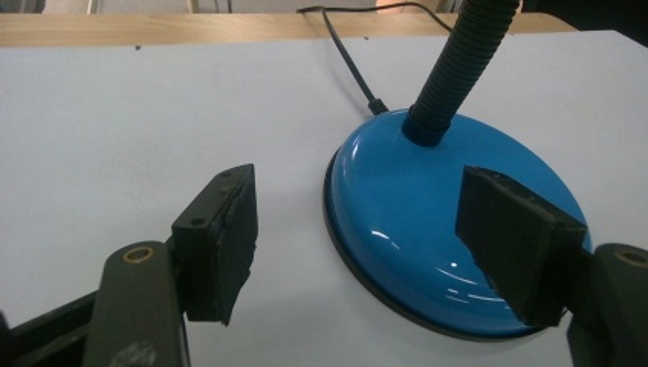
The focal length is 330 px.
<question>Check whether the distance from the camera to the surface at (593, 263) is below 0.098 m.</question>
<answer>Yes.</answer>
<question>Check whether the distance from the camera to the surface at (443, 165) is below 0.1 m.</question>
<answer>No.</answer>
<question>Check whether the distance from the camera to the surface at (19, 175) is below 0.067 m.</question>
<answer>No.</answer>
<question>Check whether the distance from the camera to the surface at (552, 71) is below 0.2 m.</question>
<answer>No.</answer>
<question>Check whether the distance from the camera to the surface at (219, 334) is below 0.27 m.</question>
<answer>Yes.</answer>
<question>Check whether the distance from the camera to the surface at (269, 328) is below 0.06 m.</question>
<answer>No.</answer>
